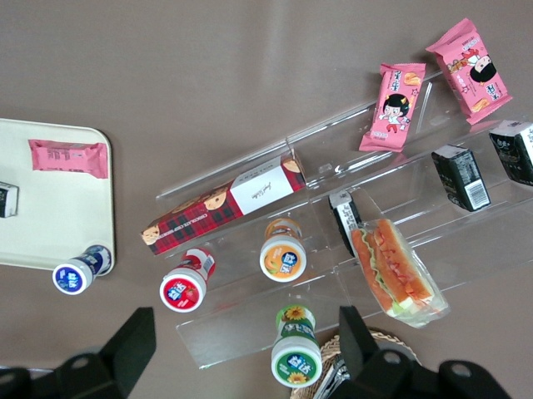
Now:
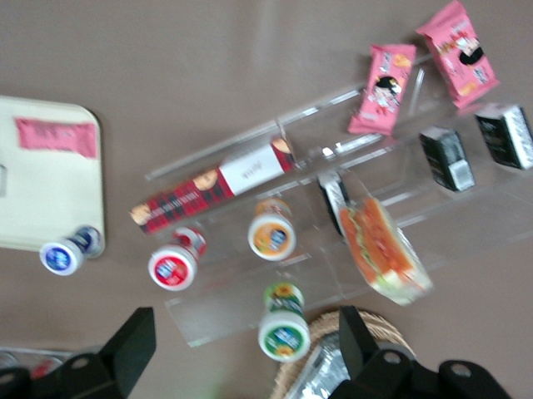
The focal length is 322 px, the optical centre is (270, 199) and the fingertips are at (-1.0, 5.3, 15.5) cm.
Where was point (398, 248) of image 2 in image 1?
[412, 271]
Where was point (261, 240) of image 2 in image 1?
[272, 263]
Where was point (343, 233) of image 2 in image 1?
[355, 254]
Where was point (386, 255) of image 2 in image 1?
[399, 278]
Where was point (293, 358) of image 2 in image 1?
[306, 384]
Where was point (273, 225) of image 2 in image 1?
[284, 247]
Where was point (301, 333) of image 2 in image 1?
[314, 359]
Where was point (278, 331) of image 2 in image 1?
[291, 357]
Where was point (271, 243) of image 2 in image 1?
[282, 266]
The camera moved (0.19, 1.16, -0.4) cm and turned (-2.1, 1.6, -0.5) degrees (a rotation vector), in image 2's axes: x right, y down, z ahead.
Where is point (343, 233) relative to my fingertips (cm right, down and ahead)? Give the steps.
Match in image 1: (355, 254)
Lens distortion: small
Without the rotation = (355, 254) rotated by (2.1, -1.6, 0.5) degrees = (345, 242)
Shift in y = 242 - 233 = 9 px, too small to triangulate
Estimated depth ≈ 37.2 cm
Right of the camera = (x - centre x) · depth / focal length = (343 - 270) · 37.2 / 322 = 8.4 cm
Down from the camera = (y - centre y) · depth / focal length = (233 - 199) · 37.2 / 322 = 3.9 cm
From the fingertips = (right, down, depth) - fingertips = (8.4, 3.9, 37.2) - (-1.0, 5.3, 15.5) = (9.4, -1.4, 21.7) cm
Between the fingers? no
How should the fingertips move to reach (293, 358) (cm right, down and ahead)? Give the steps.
Match in image 1: (306, 384)
Lens distortion: small, but the point shifts too little to triangulate reliably
Estimated depth ≈ 35.6 cm
Right of the camera = (x - centre x) · depth / focal length = (293 - 270) · 35.6 / 322 = 2.5 cm
Down from the camera = (y - centre y) · depth / focal length = (358 - 199) · 35.6 / 322 = 17.6 cm
From the fingertips = (right, down, depth) - fingertips = (2.5, 17.6, 35.6) - (-1.0, 5.3, 15.5) = (3.5, 12.3, 20.1) cm
Between the fingers? no
